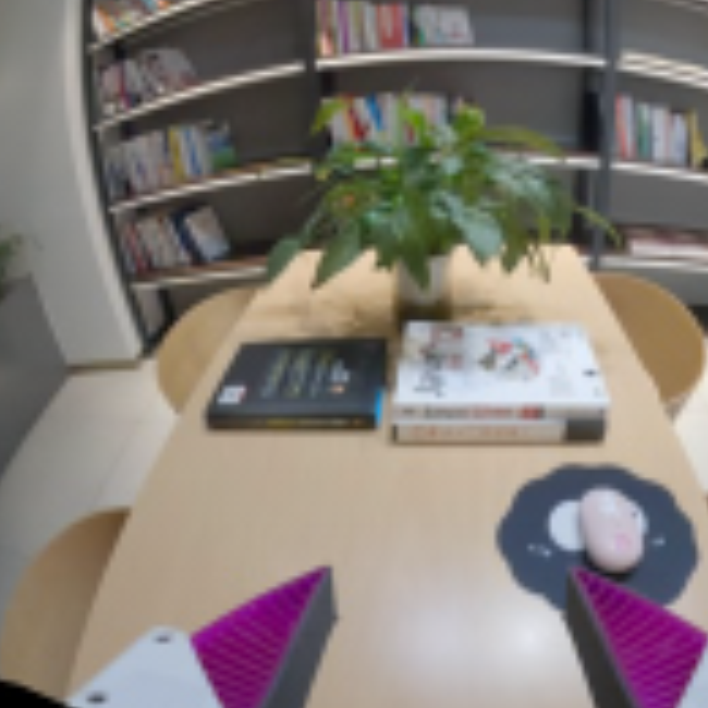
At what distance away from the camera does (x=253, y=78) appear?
161.4 centimetres

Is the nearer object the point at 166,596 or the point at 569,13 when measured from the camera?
the point at 166,596

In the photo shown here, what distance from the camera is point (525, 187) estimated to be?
1.858 feet

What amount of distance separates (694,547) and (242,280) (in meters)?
2.337

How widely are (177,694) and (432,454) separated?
0.504 m

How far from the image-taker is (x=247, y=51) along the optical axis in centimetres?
179.4

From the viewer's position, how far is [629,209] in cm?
193.2

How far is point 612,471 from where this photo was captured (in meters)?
0.485

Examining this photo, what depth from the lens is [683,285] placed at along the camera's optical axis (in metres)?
2.053

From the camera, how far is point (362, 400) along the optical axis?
618mm

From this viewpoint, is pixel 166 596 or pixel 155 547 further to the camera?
pixel 155 547

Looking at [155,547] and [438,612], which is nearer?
[438,612]

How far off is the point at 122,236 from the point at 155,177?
15.41 inches

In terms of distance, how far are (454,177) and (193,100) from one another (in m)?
1.888

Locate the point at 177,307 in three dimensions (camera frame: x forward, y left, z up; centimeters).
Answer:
(266.4, 105.1, 28.2)

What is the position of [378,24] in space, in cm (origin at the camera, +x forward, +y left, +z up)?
(151.5, -2.6, 127.7)

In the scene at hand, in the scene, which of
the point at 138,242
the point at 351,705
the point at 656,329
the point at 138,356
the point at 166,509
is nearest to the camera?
the point at 351,705

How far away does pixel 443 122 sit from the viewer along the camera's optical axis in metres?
1.720

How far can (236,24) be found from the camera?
1.719 metres

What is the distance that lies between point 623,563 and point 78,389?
8.962ft

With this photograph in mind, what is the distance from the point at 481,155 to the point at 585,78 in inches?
60.23

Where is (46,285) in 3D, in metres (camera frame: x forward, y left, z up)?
(2.220, 1.757, 0.409)

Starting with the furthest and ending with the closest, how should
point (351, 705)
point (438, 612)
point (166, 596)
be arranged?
point (166, 596) > point (438, 612) > point (351, 705)
